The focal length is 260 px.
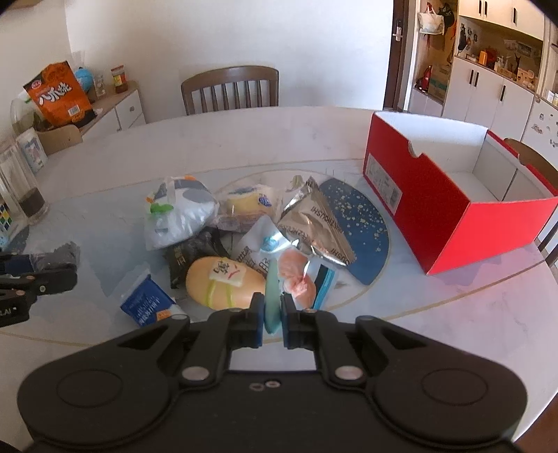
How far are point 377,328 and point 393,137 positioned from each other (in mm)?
262

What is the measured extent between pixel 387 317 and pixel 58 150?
2.883 ft

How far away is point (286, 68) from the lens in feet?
3.25

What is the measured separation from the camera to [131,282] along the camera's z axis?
24.4 cm

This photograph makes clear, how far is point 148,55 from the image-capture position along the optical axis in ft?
2.79

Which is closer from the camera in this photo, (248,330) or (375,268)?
(248,330)

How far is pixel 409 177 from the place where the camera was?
9.93 inches

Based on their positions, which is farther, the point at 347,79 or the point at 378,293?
the point at 347,79

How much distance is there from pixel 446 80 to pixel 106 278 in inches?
107.32

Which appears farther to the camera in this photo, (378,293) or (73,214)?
(73,214)

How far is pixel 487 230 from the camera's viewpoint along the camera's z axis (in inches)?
7.80

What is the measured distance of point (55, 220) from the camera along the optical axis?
0.32 m

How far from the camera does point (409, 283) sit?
23.9cm

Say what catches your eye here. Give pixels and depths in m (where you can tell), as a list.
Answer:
- open red box (432,195): 0.217 m
- thin flat green packet (272,300)
- silver packet (314,223): 0.230 m
- orange bag (58,92)
- blue packet (148,303): 0.204 m

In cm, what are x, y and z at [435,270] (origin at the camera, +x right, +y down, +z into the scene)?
(17.6, 3.6, 24.1)

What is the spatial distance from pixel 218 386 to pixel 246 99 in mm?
1203

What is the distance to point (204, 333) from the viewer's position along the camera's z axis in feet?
0.25

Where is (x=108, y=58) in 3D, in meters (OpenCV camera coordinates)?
(-0.754, -0.826, 0.803)
